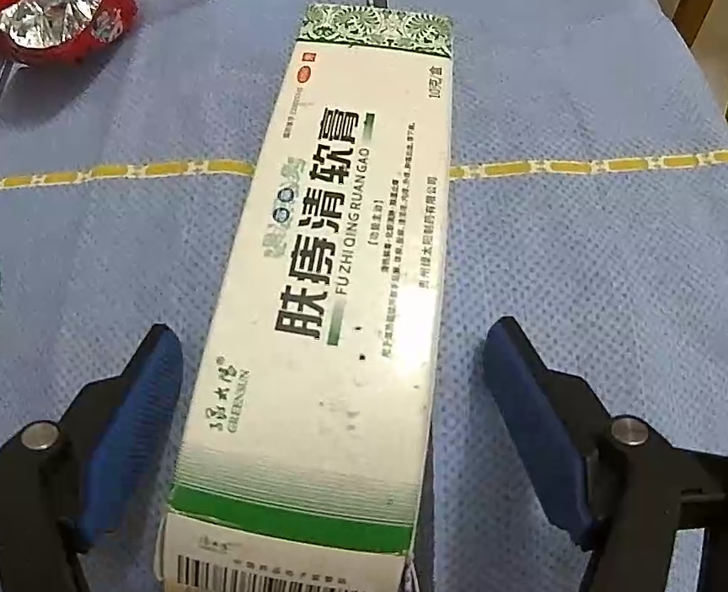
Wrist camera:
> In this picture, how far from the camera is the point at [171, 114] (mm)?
Approximately 157 mm
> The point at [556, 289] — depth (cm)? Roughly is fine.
Approximately 14 cm
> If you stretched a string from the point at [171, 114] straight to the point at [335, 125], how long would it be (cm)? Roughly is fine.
Approximately 7 cm
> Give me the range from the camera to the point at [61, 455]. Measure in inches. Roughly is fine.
Approximately 3 in
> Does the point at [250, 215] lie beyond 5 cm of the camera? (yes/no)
Yes
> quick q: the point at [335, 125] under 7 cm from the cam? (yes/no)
No
